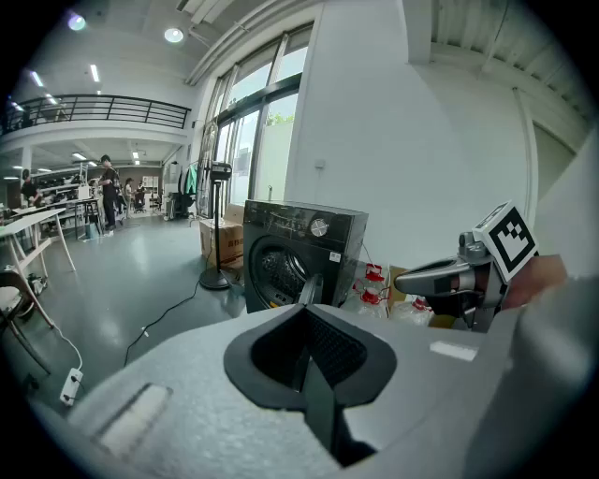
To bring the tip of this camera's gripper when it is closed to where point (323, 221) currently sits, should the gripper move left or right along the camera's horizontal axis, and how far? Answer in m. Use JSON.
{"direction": "right", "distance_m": 0.071}

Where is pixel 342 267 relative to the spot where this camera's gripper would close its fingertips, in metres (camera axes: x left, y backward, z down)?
(-0.141, -0.386, 0.055)

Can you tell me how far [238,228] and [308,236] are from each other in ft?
4.210

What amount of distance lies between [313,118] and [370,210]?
107.7cm

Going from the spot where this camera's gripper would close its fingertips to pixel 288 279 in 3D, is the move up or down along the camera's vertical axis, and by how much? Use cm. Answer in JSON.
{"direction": "down", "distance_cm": 17.5}

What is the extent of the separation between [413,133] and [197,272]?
7.893 ft

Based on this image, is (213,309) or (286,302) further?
(213,309)

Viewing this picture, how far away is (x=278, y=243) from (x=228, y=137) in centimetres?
301.6

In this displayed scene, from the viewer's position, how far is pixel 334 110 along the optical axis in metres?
1.057

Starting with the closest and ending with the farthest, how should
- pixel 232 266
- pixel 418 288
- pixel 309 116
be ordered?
pixel 418 288 < pixel 309 116 < pixel 232 266

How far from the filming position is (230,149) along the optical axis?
7.671 ft

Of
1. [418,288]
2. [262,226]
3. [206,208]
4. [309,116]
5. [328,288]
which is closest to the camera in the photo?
[418,288]

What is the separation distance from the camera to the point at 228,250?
5.037 feet

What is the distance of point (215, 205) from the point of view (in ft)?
3.620

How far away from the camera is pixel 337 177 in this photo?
3.824 feet

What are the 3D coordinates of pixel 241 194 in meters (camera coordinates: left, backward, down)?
(1.049, -2.342, -0.768)

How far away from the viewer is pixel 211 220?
1.614 meters

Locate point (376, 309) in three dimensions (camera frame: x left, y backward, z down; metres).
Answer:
(-0.341, -0.555, 0.326)

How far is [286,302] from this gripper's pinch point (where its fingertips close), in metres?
0.693

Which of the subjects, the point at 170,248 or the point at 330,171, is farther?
the point at 170,248

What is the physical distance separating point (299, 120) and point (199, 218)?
10.966 feet

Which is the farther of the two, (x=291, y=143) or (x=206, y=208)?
(x=206, y=208)

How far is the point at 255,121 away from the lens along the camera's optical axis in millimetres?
1956

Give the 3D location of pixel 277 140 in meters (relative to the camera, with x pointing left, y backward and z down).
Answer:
(0.333, -1.756, -1.365)

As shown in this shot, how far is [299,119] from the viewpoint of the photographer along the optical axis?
1235 millimetres

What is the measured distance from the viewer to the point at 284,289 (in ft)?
2.514

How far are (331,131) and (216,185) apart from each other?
113.4 cm
